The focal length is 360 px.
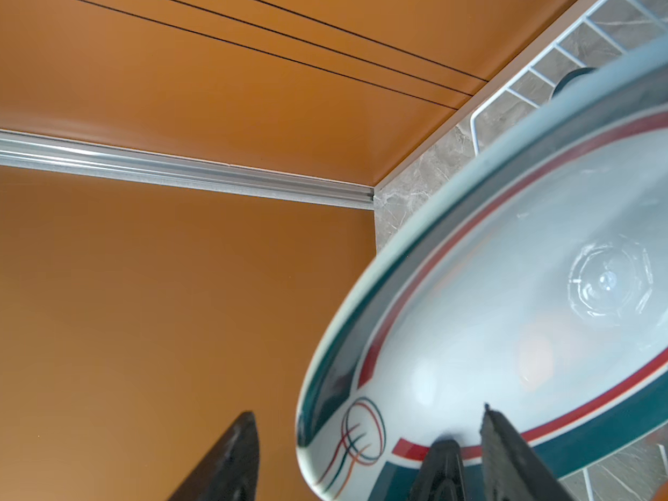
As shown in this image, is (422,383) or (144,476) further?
(144,476)

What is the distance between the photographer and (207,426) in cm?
68.2

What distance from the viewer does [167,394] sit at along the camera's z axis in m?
0.673

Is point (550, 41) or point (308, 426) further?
point (550, 41)

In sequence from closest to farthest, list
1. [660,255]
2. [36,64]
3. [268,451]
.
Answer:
[660,255], [36,64], [268,451]

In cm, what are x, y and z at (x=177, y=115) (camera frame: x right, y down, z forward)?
(-25.1, -20.8, 60.6)

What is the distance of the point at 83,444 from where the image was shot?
625 mm

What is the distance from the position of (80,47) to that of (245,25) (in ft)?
0.702

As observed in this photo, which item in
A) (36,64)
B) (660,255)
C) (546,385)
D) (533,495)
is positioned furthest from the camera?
(36,64)

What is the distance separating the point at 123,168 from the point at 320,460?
74.1 centimetres

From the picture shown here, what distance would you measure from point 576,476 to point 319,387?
0.397m

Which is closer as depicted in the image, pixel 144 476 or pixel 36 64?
pixel 36 64

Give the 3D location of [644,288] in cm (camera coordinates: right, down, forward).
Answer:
(12.4, 1.4, 13.3)

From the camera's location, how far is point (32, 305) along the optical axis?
638 millimetres

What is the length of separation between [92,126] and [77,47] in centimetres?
18.4

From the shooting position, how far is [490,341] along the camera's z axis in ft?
0.451

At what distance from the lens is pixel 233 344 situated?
72.4 centimetres

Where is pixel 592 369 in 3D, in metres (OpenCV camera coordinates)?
(0.120, 0.051, 0.160)

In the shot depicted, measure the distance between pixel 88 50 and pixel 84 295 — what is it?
1.229 feet

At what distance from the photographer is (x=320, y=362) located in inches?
3.21

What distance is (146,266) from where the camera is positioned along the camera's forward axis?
70.1cm

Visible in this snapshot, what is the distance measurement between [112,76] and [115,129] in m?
0.139

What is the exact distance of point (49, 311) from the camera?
2.110 ft
